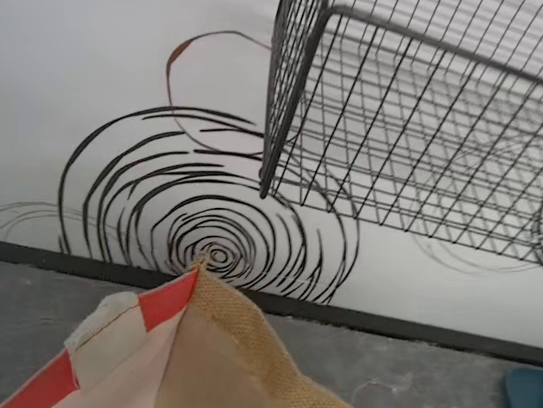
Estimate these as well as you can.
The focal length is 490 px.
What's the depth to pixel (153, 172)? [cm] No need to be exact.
49 centimetres
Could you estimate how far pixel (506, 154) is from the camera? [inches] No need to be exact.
18 inches
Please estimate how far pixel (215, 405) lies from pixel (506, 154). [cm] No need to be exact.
33 centimetres
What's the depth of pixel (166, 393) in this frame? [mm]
369 millimetres
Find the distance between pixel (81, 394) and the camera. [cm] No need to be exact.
25 centimetres
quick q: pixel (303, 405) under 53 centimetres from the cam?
yep
